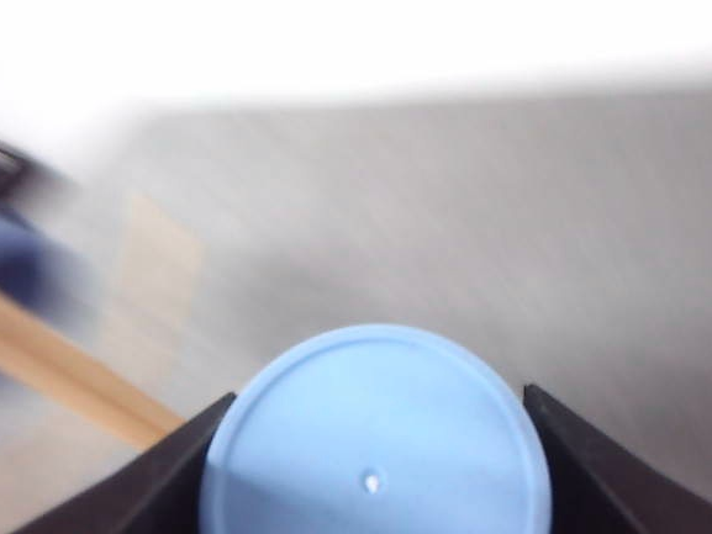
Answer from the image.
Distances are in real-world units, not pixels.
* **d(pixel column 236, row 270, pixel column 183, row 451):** 46.4 cm
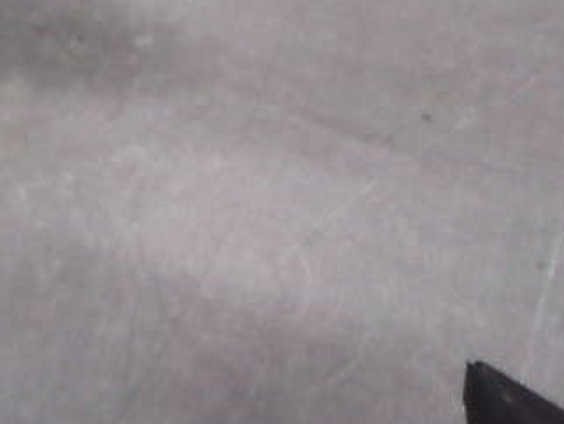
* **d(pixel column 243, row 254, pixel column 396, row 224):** 8.9 cm
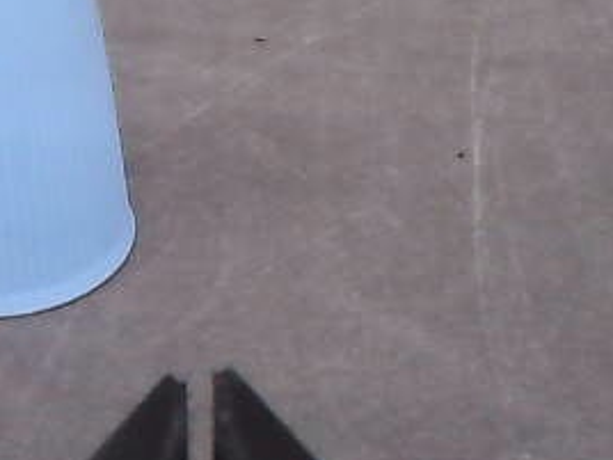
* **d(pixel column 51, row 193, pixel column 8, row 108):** 3.0 cm
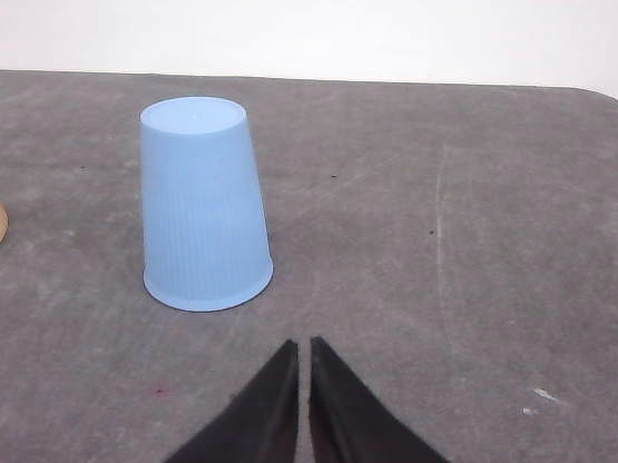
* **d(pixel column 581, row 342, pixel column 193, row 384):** 21.7 cm
